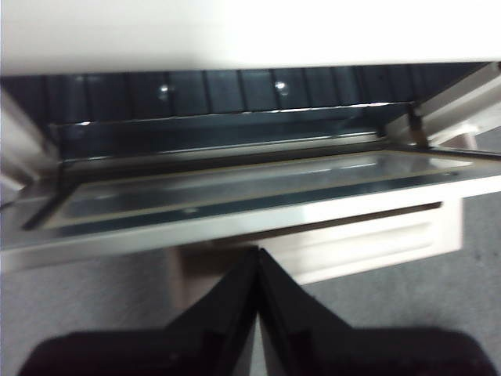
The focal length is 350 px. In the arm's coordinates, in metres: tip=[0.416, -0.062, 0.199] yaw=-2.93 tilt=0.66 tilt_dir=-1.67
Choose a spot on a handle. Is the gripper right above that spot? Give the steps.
Handle: at (205, 268)
Going straight down, the gripper lands at: (206, 281)
Gap right in the picture ≈ -0.014 m
Gap up in the picture ≈ 0.004 m
Picture right, in the arm's axes = (cos(yaw), sin(yaw)) = (cos(-2.93), sin(-2.93)) = (-0.978, -0.210)
Picture up, in the arm's axes = (-sin(yaw), cos(yaw)) = (0.210, -0.978)
Move = gap right × picture right + gap up × picture up = -0.014 × (-0.978, -0.210) + 0.004 × (0.210, -0.978) = (0.015, -0.001) m
Goal = tip + move = (0.416, -0.062) + (0.015, -0.001) = (0.431, -0.063) m
Distance to move = √(0.015² + (-0.001)²) = 0.015 m
Lined up (within 0.02 m)? 0.015 < 0.02, so yes
